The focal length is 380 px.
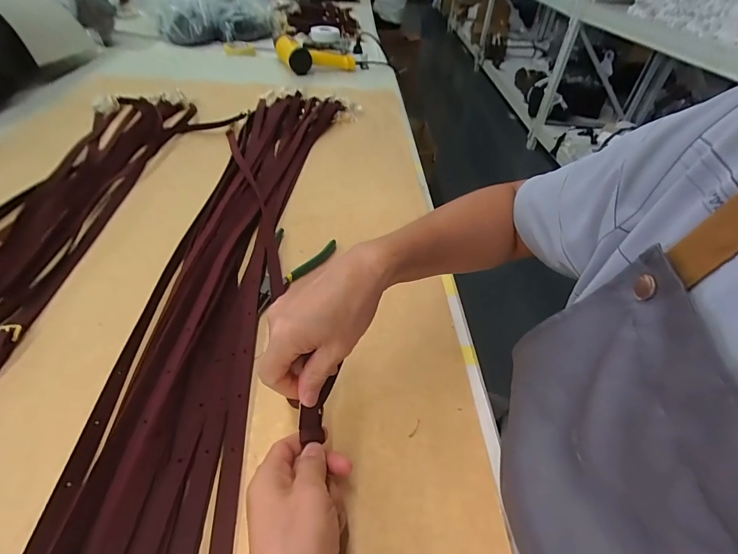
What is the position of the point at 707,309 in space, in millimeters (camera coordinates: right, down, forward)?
(160, 15, 180)

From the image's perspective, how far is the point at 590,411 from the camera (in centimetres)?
22.4

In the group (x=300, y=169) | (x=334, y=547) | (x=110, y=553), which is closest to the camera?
(x=334, y=547)

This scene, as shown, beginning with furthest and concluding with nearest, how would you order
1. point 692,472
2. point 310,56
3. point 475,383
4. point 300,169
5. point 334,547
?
1. point 310,56
2. point 300,169
3. point 475,383
4. point 334,547
5. point 692,472

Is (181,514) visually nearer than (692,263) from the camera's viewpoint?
No

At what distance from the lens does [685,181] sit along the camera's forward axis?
220 millimetres

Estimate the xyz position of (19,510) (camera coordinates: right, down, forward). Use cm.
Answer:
(-26.2, 17.5, 28.5)

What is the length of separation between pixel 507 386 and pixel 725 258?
1.373 ft

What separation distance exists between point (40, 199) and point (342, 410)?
584 mm

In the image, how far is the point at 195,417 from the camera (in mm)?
336

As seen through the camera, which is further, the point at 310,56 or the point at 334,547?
the point at 310,56

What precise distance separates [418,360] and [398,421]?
7.2cm

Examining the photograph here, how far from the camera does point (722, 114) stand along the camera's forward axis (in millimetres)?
220

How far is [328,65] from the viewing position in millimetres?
1125

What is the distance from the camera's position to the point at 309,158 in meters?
0.748

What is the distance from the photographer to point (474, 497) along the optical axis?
0.311m

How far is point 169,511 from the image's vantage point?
28.8cm

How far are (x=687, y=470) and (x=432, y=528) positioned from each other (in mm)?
193

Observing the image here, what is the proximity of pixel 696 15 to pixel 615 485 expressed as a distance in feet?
6.412

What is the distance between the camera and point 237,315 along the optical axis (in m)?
0.418

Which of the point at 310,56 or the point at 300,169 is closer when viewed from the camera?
the point at 300,169

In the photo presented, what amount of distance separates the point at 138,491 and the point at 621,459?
0.327 meters

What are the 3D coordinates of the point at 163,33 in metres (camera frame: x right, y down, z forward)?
(-0.701, -0.828, 1.296)
